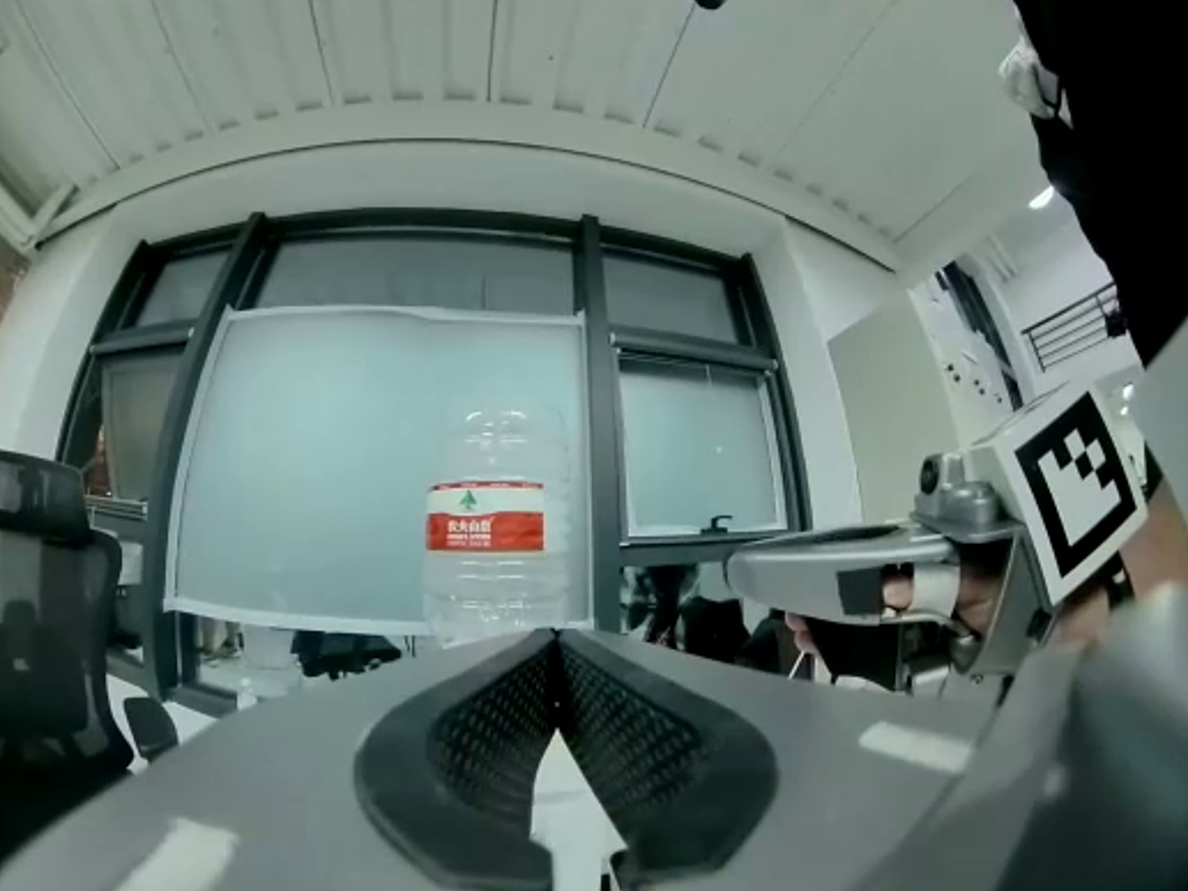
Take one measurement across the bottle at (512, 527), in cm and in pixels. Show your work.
Real span ≈ 20.8 cm
Opposite edges: (427, 526), (567, 528)
Apparent span = sqrt((567 - 427)^2 + (528 - 526)^2) = 140 px
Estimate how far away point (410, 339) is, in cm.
123.3
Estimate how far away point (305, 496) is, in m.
1.046
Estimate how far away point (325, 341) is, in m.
1.176
